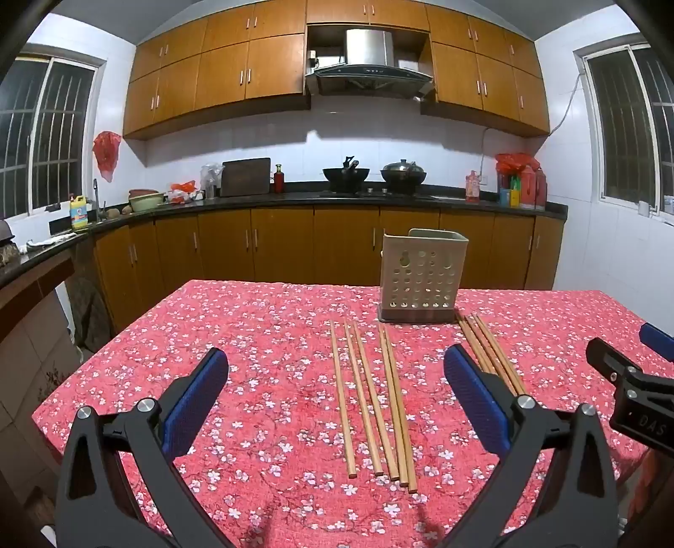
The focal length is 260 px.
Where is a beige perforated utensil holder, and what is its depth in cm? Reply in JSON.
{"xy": [422, 265], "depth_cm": 38.3}
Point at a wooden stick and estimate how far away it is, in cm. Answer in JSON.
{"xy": [335, 353], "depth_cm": 33.3}
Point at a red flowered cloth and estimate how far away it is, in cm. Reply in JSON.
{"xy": [265, 468], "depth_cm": 17.0}
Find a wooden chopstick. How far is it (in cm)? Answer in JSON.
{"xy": [391, 465], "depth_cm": 17.4}
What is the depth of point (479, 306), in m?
0.465
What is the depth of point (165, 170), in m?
1.903
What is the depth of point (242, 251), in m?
1.552
